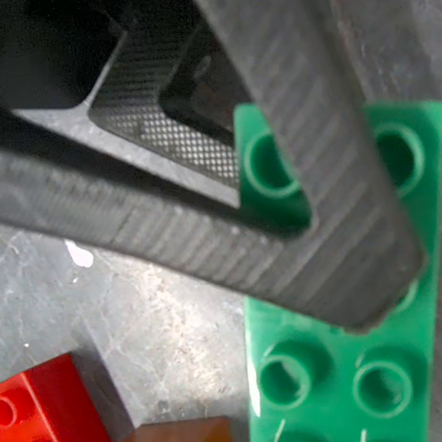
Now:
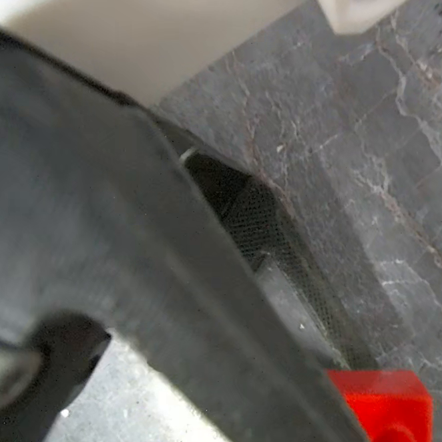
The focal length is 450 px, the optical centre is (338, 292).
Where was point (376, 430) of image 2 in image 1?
moved
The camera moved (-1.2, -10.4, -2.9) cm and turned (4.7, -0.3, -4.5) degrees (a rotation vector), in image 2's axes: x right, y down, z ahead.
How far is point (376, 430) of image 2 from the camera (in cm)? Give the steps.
In image 1: it moved, so can't triangulate
Depth by eye ≈ 7.6 cm
